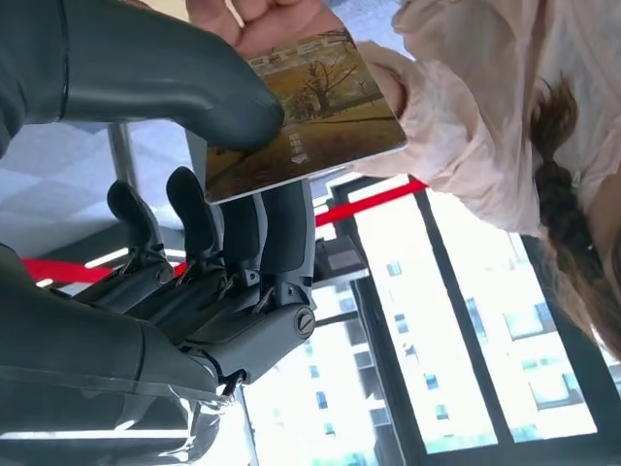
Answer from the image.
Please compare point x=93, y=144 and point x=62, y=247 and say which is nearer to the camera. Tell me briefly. Point x=93, y=144, by the look of it.
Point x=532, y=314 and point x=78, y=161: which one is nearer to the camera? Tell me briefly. Point x=78, y=161, it seems.
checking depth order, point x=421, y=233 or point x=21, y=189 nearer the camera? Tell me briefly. Point x=21, y=189 is nearer.
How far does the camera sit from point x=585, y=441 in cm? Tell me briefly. About 285 centimetres.
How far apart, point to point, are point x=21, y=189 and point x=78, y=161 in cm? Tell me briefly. Estimated: 42 centimetres.
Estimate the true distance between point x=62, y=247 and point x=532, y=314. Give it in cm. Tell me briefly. Looks like 366 centimetres.
